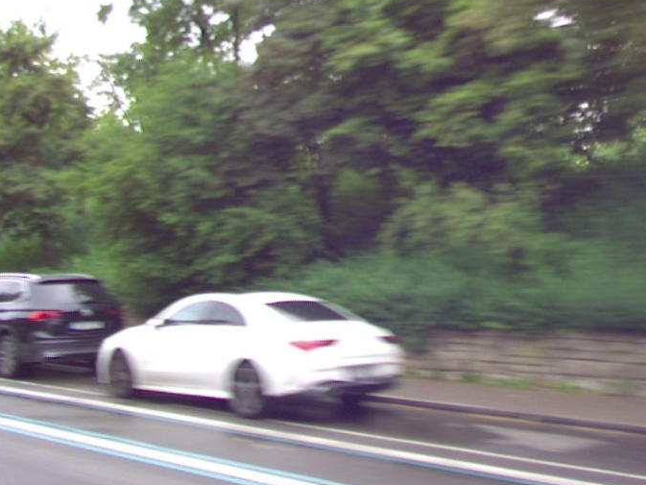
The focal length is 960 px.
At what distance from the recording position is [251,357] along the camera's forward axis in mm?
10985

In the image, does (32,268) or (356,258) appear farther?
(32,268)

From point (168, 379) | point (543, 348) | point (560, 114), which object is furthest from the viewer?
point (560, 114)

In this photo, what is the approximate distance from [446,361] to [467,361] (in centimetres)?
41

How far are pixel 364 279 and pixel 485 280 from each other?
2491 millimetres

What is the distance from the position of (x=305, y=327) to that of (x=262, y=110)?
7.67 meters

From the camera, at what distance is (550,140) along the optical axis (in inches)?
623

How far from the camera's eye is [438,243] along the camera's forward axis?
17588 millimetres

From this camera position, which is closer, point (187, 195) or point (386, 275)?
point (386, 275)

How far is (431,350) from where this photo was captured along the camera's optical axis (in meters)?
14.5

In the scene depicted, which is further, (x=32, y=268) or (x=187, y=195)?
(x=32, y=268)

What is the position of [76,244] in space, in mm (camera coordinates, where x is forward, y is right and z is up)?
(28513, -7029, -69)

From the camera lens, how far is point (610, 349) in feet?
40.6

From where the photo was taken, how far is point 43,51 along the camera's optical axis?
2562 centimetres

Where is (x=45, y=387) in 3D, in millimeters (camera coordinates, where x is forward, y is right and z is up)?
(14687, -4057, -2095)

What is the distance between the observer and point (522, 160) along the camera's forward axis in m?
18.7

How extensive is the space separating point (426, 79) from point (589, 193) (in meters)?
3.72

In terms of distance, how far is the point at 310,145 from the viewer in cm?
2012

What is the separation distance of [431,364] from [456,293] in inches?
46.9

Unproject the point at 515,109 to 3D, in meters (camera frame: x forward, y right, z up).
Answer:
(15.94, 3.27, 2.17)

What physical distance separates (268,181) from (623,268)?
278 inches

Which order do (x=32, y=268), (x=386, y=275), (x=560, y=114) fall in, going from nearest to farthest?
1. (x=386, y=275)
2. (x=560, y=114)
3. (x=32, y=268)

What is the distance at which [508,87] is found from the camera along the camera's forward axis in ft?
54.7
